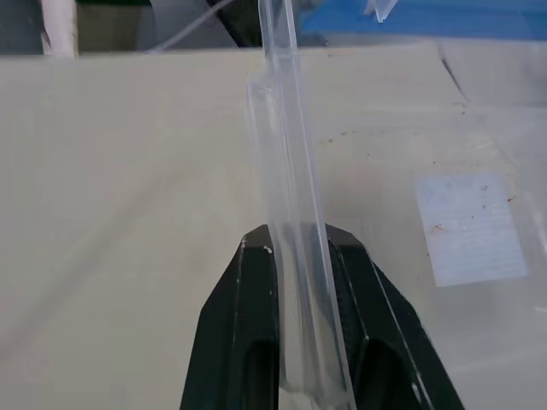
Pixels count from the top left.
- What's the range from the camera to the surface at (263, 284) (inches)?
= 2.6
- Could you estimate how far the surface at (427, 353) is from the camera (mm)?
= 58
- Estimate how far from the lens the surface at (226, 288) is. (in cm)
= 6.8
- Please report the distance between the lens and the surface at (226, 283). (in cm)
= 6.9
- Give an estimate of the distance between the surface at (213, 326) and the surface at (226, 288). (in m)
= 0.008
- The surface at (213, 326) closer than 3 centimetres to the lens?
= No.
